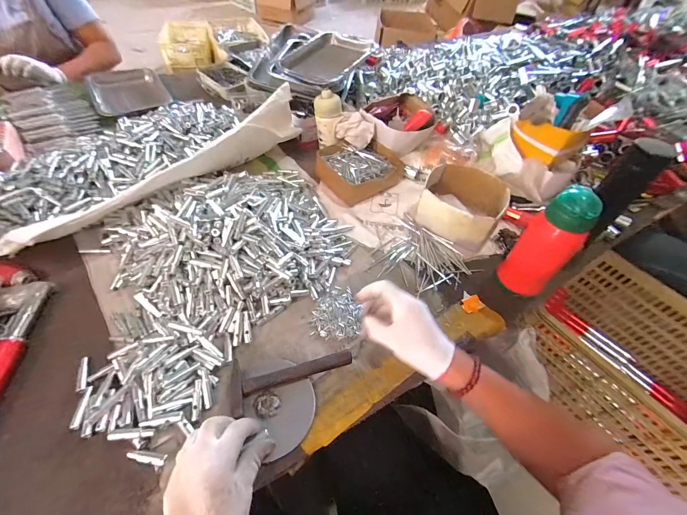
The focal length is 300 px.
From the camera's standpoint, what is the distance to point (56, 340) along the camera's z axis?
0.451 m

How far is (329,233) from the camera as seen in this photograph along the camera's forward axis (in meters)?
0.603

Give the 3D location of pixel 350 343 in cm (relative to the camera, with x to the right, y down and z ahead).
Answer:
(1.1, 13.9, 47.9)

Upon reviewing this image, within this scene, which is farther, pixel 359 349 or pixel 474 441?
pixel 474 441

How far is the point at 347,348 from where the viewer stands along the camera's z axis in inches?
18.63

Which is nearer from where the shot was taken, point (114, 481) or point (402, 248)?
point (114, 481)

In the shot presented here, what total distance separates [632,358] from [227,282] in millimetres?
1431

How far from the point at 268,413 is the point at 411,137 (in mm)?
666

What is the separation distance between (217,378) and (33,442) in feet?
0.737

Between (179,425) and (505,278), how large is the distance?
0.577 meters

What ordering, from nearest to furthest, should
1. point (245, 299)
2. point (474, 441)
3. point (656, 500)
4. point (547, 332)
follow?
point (656, 500), point (245, 299), point (474, 441), point (547, 332)

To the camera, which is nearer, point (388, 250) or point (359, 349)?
point (359, 349)

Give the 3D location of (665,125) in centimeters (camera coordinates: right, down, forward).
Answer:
(125.4, -51.5, 115.9)

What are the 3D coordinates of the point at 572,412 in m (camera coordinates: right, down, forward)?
(0.716, 0.484, 0.927)

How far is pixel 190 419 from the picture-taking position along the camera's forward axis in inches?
15.59

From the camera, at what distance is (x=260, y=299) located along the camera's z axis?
0.495 metres

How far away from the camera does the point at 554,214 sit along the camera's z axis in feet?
1.434

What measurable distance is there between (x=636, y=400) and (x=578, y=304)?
0.542 m

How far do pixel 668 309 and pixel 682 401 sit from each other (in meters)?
0.317

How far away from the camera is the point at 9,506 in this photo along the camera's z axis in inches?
13.20

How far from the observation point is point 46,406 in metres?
0.400

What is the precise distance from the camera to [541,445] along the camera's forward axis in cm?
36.4

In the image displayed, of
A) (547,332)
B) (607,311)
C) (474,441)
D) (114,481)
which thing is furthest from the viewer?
(607,311)
